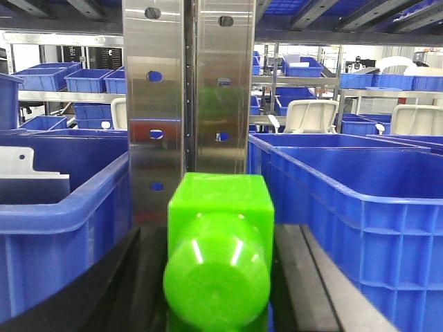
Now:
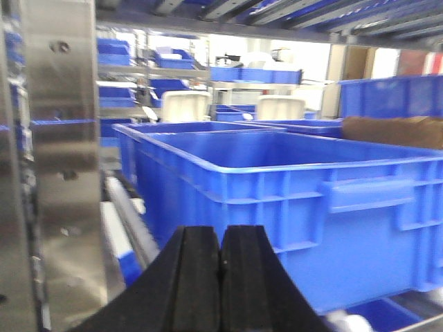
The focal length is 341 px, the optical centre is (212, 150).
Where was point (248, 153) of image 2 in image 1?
[383, 174]
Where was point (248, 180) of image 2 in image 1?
[389, 210]
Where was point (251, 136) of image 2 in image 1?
[387, 155]
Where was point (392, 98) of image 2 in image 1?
out of view
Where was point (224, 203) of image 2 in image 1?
[361, 230]
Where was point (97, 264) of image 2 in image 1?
hidden
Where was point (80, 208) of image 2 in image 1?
hidden
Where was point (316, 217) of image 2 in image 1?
out of view
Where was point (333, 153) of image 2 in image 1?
out of view
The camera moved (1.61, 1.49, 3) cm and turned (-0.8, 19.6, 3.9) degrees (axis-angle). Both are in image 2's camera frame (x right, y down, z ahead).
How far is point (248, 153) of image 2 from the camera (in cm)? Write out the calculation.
Same point in image 1: (383, 174)
Lens distortion: small
With the camera's turn undone = (383, 174) rotated by (0.8, -19.6, -3.9) degrees = (255, 160)
Shift in x = 255 - 248 = 7 px, too small to triangulate
Depth ≈ 78.9 cm
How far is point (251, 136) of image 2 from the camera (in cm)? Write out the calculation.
Same point in image 1: (387, 155)
Lens distortion: small
With the camera's turn undone = (387, 155) rotated by (0.8, -19.6, -3.9) degrees = (257, 143)
Shift in y = 143 - 136 = 7 px, too small to triangulate
Depth ≈ 78.9 cm
